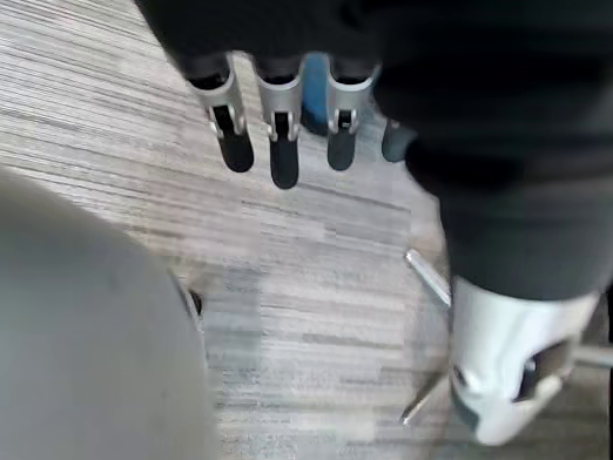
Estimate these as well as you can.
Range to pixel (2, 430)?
Measured from the camera, pixel (2, 430) is 3.0 in away.
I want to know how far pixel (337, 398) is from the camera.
Relative to the camera, pixel (337, 398) sits at a depth of 24.3 in.
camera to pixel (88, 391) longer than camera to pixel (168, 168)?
nope
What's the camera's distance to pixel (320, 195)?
The range from the camera to pixel (320, 195) is 26.6 in.
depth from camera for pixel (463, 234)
Looking through the camera, pixel (463, 234) is about 2.5 in away.
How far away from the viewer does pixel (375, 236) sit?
The z-distance from the camera to pixel (375, 236) is 27.7 in.
